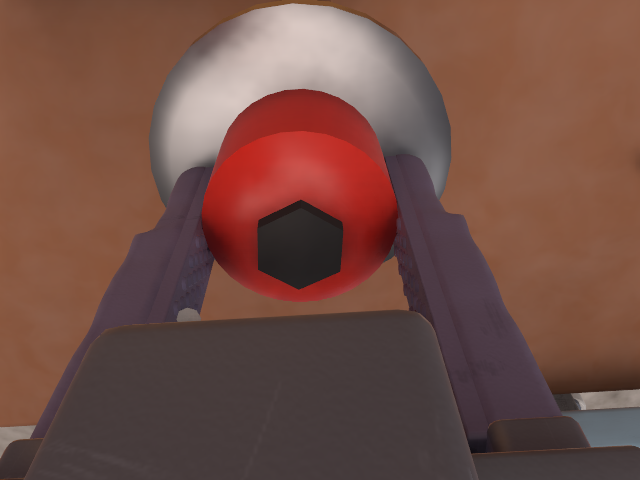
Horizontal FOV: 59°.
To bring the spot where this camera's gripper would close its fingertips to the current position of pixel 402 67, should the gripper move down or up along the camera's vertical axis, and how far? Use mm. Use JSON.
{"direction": "up", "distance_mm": 31}

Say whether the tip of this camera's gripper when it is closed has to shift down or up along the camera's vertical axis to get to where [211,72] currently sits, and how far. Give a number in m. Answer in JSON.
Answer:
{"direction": "up", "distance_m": 0.029}

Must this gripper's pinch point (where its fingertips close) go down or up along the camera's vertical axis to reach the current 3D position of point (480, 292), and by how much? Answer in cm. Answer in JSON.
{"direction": "down", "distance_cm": 2.6}

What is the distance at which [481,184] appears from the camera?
0.416 meters

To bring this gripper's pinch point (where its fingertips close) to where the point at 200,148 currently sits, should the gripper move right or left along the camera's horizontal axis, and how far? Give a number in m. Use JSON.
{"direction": "left", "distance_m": 0.029}

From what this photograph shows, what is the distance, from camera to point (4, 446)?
6.136ft

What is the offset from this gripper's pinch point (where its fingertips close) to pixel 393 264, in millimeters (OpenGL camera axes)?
(64, -36, -285)

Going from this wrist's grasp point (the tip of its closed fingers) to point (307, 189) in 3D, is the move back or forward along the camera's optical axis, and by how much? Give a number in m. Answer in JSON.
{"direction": "back", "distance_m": 0.044}

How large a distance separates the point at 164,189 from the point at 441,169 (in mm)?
84

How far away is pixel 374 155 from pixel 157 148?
6.7 centimetres

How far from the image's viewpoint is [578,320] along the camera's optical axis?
1.600ft

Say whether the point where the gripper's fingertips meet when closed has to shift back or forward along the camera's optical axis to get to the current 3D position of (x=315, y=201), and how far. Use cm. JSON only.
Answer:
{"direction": "back", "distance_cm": 4.2}

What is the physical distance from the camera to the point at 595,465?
0.198 feet

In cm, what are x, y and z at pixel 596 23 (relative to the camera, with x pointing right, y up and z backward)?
(17.6, 13.8, -35.8)

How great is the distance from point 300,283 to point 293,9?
71 mm

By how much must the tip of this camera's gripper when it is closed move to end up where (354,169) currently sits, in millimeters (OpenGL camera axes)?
(13, 0, 41)

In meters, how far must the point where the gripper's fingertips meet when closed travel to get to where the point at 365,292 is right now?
0.308

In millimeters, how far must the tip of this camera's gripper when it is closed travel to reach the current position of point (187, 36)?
234

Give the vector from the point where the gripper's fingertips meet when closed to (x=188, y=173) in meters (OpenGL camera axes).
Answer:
(-0.032, 0.003, 0.009)

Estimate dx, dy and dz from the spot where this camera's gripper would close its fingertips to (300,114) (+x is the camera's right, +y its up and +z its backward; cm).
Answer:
(0.0, 1.4, 3.3)
